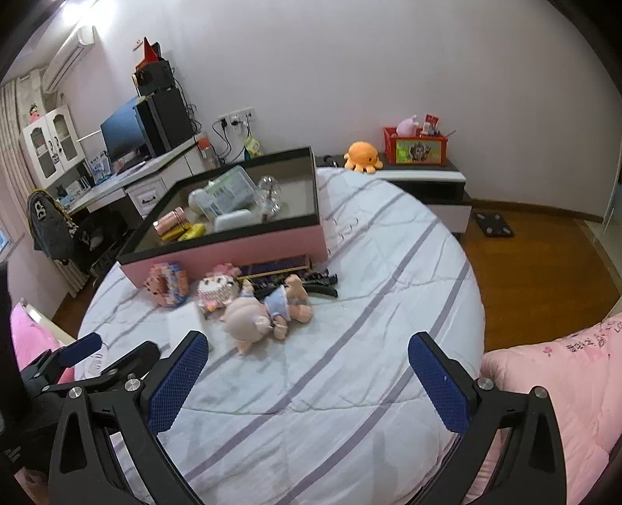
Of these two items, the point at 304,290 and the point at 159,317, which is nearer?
the point at 304,290

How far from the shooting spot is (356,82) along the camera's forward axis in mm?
991

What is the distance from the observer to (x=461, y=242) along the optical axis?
1.18 meters

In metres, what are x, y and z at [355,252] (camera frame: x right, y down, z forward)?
(0.052, -0.015, 0.252)

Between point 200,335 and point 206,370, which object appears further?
point 206,370

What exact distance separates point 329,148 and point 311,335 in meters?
1.34

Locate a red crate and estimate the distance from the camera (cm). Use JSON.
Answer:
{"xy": [414, 146], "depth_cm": 101.4}

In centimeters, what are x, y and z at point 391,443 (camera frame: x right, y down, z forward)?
(5.5, 11.5, 11.8)

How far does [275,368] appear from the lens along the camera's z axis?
17.7cm

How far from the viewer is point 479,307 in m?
0.18

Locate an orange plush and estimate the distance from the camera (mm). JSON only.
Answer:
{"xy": [361, 155], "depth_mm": 1030}

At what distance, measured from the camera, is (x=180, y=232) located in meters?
0.33

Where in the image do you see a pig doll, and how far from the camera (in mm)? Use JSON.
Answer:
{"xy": [264, 311], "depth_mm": 195}

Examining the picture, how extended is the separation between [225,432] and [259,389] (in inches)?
1.78

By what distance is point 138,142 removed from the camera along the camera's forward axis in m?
1.16

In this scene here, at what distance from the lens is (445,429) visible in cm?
11.4

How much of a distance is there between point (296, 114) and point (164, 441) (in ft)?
4.76

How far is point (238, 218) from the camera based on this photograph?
24.6cm

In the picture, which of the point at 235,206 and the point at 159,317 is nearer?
the point at 159,317

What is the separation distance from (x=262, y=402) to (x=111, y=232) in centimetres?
192.7
